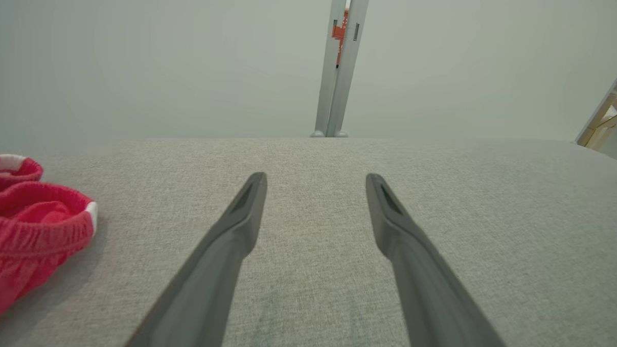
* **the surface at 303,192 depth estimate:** 23 centimetres
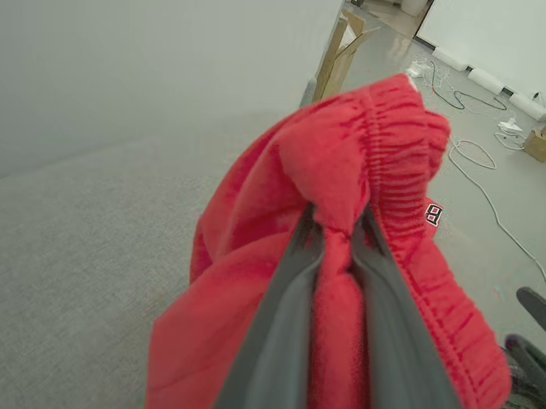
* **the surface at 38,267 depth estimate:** 27 centimetres
